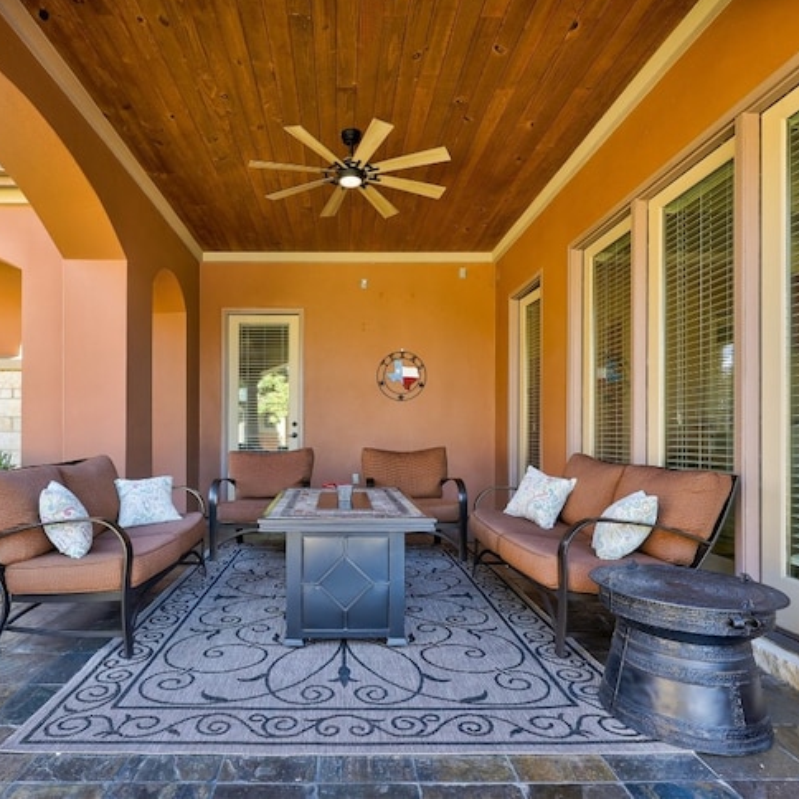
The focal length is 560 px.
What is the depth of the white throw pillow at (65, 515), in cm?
273.8
